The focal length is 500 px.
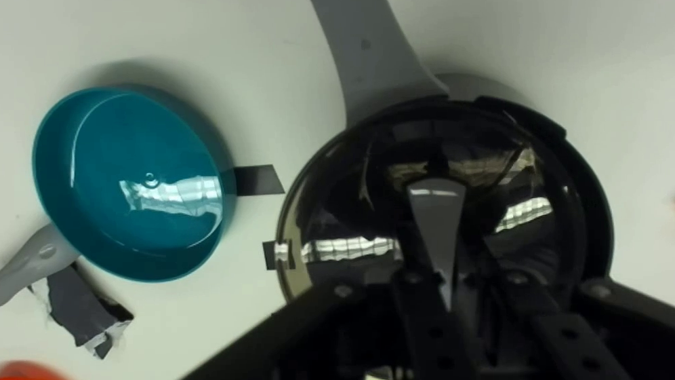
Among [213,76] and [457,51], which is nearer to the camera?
[457,51]

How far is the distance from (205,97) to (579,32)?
18.4 cm

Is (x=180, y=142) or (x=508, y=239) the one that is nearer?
(x=508, y=239)

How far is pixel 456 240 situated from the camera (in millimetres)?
155

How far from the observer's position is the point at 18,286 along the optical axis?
1.042ft

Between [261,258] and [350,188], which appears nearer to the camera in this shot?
[350,188]

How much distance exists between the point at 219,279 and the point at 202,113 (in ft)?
0.352

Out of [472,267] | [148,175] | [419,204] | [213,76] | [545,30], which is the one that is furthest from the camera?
[148,175]

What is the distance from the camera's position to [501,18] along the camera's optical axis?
223 mm

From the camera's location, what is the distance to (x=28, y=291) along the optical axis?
1.149ft

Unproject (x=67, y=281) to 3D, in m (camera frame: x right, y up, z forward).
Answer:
(-0.179, -0.061, 0.331)

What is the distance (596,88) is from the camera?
8.92 inches

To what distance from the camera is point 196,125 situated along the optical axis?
10.25 inches

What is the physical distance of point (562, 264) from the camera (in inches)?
6.66

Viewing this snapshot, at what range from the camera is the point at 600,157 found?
239mm

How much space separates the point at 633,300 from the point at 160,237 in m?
0.261

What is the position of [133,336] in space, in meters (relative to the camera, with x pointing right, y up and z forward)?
(-0.143, -0.103, 0.349)

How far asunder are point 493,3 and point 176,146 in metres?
0.179

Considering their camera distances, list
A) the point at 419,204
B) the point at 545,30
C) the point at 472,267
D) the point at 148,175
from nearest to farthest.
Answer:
the point at 472,267 → the point at 419,204 → the point at 545,30 → the point at 148,175

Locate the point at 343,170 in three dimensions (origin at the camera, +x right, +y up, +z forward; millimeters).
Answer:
(2, 7, 172)

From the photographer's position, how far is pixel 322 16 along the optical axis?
16.2 cm

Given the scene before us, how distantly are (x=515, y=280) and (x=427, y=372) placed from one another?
49 mm

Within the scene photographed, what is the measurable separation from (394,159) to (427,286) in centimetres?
5.8
